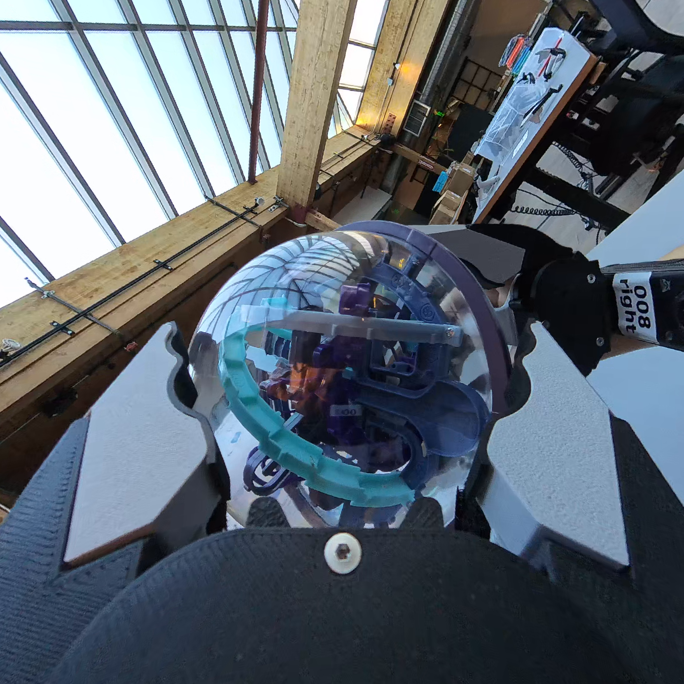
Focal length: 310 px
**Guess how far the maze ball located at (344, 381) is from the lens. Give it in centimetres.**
13 cm

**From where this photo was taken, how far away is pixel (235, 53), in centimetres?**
475 cm

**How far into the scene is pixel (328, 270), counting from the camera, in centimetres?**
14 cm

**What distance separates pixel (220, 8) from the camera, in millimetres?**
4444 mm

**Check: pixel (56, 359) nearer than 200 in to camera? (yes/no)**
yes

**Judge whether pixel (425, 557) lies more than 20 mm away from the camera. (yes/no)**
yes

